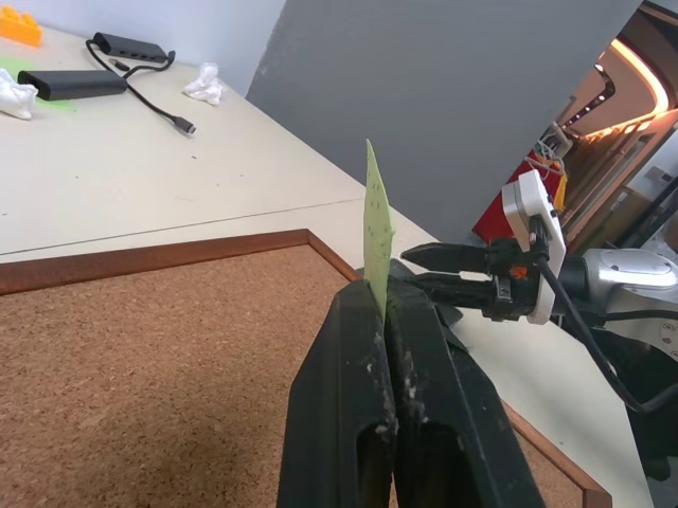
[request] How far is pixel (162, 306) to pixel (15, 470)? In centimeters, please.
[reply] 9.5 centimeters
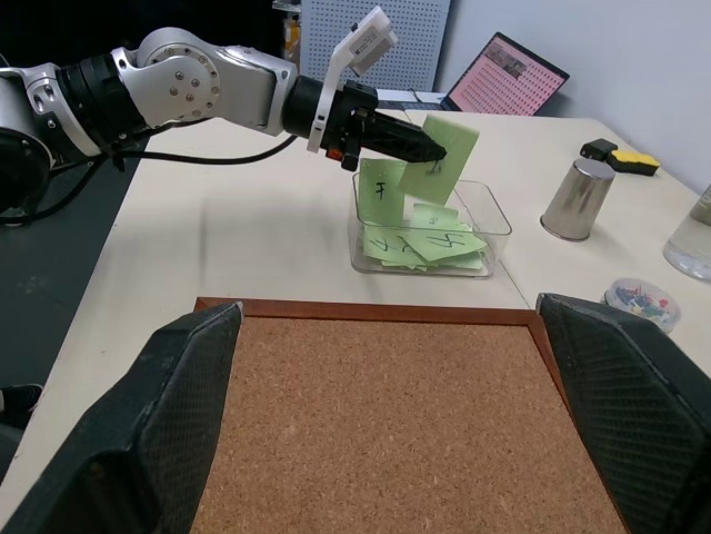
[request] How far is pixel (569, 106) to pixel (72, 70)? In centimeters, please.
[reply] 90.3 centimeters
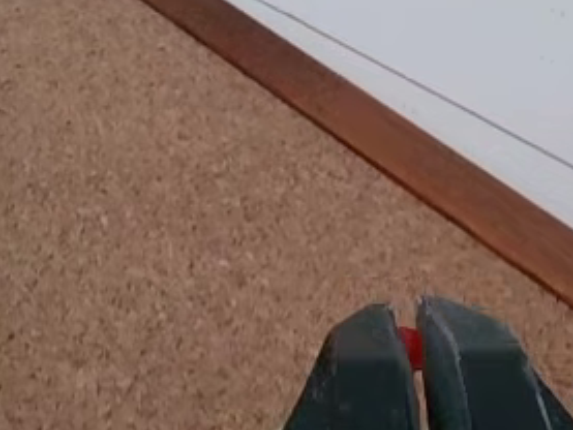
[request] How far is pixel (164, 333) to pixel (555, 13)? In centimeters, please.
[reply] 18.8 centimeters
